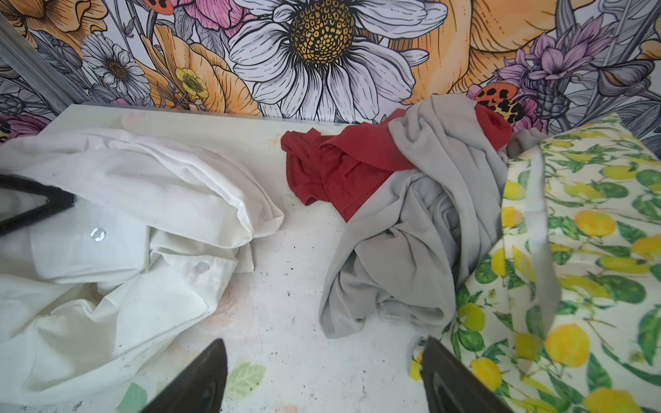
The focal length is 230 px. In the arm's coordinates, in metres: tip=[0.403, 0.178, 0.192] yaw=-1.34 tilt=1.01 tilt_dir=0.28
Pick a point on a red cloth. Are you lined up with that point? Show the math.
Red cloth: at (338, 168)
Spot straight below the gripper: (337, 360)
Gap right in the picture ≈ 0.012 m
Gap up in the picture ≈ 0.230 m
Picture right, in the arm's axes = (cos(yaw), sin(yaw)) = (cos(-1.34), sin(-1.34)) = (0.229, -0.973)
Picture up, in the arm's axes = (-sin(yaw), cos(yaw)) = (0.973, 0.229)
Move = gap right * picture right + gap up * picture up = 0.012 * (0.229, -0.973) + 0.230 * (0.973, 0.229) = (0.227, 0.041) m
Goal = tip + move = (0.403, 0.178) + (0.227, 0.041) = (0.630, 0.219) m
Length of the move = sqrt(0.227^2 + 0.041^2) = 0.231 m
Lined up (within 0.02 m)? 0.231 >= 0.02, so no
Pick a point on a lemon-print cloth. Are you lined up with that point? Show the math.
Lemon-print cloth: at (577, 363)
Spot straight below the gripper: (337, 360)
Gap right in the picture ≈ 0.141 m
Gap up in the picture ≈ -0.006 m
Picture right, in the arm's axes = (cos(yaw), sin(yaw)) = (cos(-1.34), sin(-1.34)) = (0.229, -0.973)
Picture up, in the arm's axes = (-sin(yaw), cos(yaw)) = (0.973, 0.229)
Move = gap right * picture right + gap up * picture up = 0.141 * (0.229, -0.973) + (-0.006) * (0.973, 0.229) = (0.026, -0.139) m
Goal = tip + move = (0.403, 0.178) + (0.026, -0.139) = (0.429, 0.039) m
Length of the move = sqrt(0.026^2 + (-0.139)^2) = 0.141 m
Lined up (within 0.02 m)? 0.141 >= 0.02, so no
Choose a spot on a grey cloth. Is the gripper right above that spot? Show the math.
Grey cloth: at (423, 231)
Spot straight below the gripper: (337, 360)
Gap right in the picture ≈ 0.088 m
Gap up in the picture ≈ 0.096 m
Picture right, in the arm's axes = (cos(yaw), sin(yaw)) = (cos(-1.34), sin(-1.34)) = (0.229, -0.973)
Picture up, in the arm's axes = (-sin(yaw), cos(yaw)) = (0.973, 0.229)
Move = gap right * picture right + gap up * picture up = 0.088 * (0.229, -0.973) + 0.096 * (0.973, 0.229) = (0.114, -0.064) m
Goal = tip + move = (0.403, 0.178) + (0.114, -0.064) = (0.517, 0.114) m
Length of the move = sqrt(0.114^2 + (-0.064)^2) = 0.131 m
Lined up (within 0.02 m)? 0.131 >= 0.02, so no
